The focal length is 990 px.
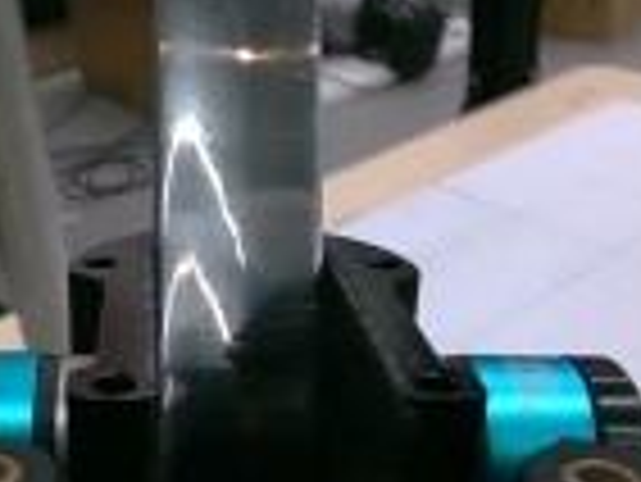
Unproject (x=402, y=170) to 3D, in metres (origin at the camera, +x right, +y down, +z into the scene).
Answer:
(0.052, -0.048, 0.696)

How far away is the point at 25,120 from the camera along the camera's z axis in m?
0.252

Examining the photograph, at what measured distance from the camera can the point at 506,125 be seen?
777 mm

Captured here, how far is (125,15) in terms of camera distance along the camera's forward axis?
2351 mm

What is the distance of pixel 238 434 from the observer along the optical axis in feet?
0.291

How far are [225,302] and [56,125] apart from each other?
96.55 inches

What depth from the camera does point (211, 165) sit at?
96 millimetres

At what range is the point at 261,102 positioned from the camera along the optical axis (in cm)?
9.8

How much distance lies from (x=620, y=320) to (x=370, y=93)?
2024mm

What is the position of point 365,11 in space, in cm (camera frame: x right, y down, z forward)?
(10.4, -59.0, 261.3)

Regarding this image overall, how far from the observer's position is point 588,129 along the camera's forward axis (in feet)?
2.414

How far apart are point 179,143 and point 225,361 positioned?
0.022 metres

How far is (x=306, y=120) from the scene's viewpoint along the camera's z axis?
0.099 m

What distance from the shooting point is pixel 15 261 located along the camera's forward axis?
268mm

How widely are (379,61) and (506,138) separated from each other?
1918 millimetres

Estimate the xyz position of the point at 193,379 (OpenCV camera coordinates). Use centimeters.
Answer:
(-1.2, 1.3, 8.9)
